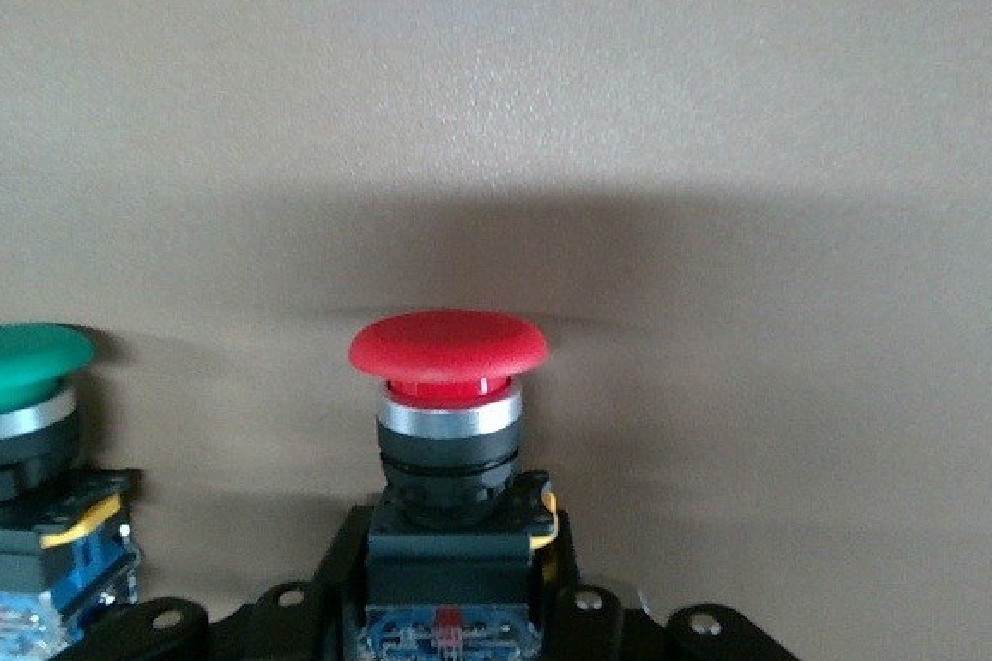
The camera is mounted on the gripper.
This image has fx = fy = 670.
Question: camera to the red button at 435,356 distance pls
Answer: 12.7 centimeters.

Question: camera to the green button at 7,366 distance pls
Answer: 14.0 centimeters.

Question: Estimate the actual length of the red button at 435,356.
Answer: 3.9 centimeters.

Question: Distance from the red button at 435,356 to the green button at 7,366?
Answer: 9.4 centimeters.

